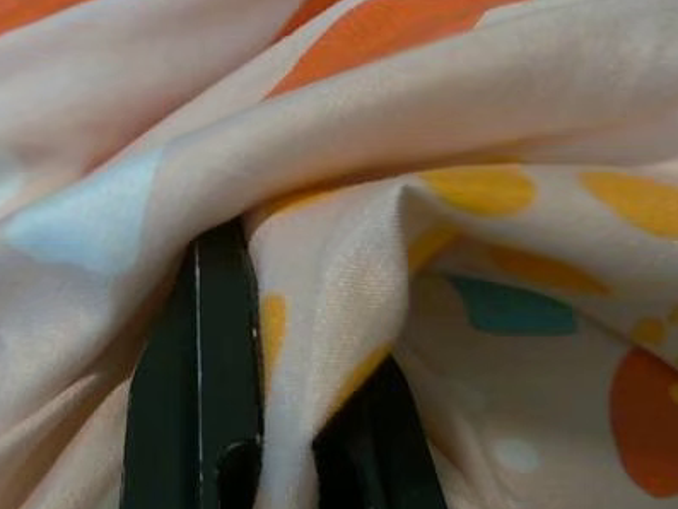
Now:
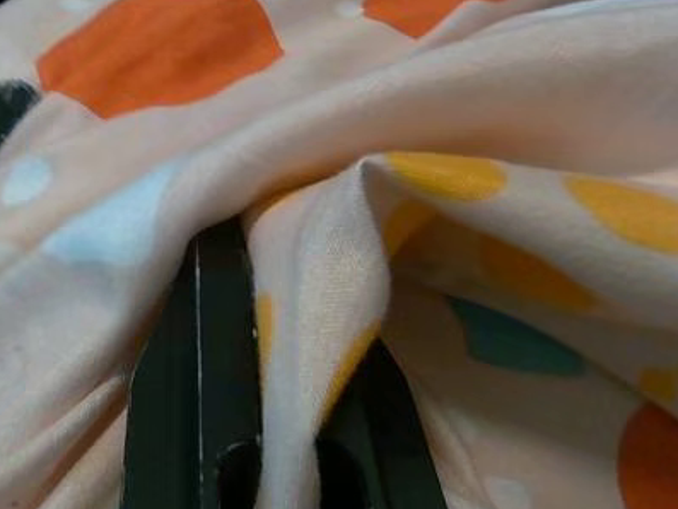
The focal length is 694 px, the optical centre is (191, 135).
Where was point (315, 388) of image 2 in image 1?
moved
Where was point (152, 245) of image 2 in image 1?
moved
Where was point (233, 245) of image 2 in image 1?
on the gripper
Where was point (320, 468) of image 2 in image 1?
on the gripper
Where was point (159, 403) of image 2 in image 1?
on the gripper
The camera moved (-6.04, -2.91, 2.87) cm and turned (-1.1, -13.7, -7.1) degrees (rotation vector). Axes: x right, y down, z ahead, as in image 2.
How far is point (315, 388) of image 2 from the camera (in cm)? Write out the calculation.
Match in image 1: it moved, so can't triangulate
Estimated depth ≈ 6.5 cm
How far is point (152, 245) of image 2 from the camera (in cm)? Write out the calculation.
Match in image 1: it moved, so can't triangulate
Estimated depth ≈ 8.5 cm
